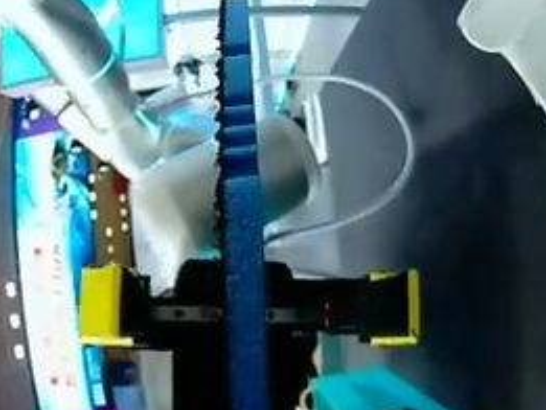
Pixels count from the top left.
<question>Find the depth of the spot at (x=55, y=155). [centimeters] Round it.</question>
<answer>Around 595 centimeters.</answer>
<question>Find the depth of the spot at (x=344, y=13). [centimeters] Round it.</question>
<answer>Around 164 centimeters.</answer>
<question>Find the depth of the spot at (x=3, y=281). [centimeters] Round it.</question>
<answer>Around 534 centimeters.</answer>
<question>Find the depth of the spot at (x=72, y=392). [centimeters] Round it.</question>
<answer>Around 566 centimeters.</answer>
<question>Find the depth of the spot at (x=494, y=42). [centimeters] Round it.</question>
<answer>Around 19 centimeters.</answer>
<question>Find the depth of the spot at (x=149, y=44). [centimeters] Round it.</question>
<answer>Around 149 centimeters.</answer>
